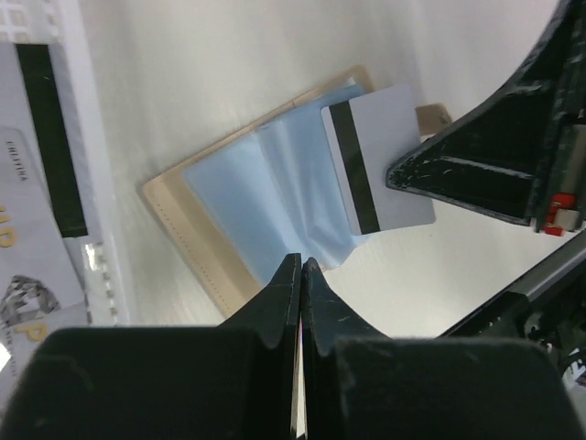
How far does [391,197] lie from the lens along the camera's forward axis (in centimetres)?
23.2

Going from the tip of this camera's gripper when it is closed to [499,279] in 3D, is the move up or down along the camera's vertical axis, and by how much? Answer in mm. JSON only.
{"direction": "down", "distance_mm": 33}

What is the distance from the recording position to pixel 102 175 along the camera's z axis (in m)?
0.184

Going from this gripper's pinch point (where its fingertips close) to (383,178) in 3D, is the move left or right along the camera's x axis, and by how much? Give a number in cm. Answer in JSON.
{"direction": "right", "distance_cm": 5.4}

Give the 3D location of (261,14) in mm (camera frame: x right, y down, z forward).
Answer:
(-21, -122, 209)

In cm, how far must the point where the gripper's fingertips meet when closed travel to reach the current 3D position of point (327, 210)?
9.0

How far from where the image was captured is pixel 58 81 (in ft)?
0.559

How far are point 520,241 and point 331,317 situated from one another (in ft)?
1.007

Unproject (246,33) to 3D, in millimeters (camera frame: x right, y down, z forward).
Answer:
(-30, -109, 207)

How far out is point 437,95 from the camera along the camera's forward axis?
26.7cm

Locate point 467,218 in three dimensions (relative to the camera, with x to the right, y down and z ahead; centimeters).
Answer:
(13.9, -0.2, 29.2)

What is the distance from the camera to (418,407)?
0.097 feet

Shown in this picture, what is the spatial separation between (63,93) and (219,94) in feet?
0.252

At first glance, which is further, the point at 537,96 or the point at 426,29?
the point at 426,29

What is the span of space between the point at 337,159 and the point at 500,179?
95 millimetres

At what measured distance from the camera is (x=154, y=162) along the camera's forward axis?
194 mm

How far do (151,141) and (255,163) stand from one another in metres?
0.059

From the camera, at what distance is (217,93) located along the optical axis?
0.669ft

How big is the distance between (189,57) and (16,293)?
0.149 meters

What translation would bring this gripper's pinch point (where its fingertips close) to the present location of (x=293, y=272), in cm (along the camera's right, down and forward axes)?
(-0.2, -0.2, -2.8)

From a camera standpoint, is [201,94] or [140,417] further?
[201,94]

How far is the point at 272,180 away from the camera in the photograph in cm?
21.7

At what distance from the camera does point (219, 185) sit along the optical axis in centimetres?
20.7

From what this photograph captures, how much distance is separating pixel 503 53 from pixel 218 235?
0.897 ft

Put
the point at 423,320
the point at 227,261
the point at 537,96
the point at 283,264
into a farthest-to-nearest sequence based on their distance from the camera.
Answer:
the point at 423,320, the point at 227,261, the point at 537,96, the point at 283,264

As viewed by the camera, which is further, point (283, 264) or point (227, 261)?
point (227, 261)

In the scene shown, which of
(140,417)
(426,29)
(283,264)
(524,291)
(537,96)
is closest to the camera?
(140,417)
